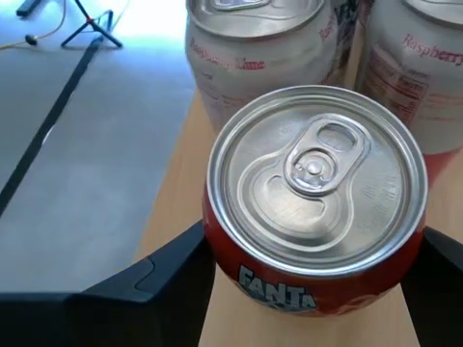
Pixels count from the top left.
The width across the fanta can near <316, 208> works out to 5.2 centimeters.
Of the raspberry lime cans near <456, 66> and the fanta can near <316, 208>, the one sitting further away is the raspberry lime cans.
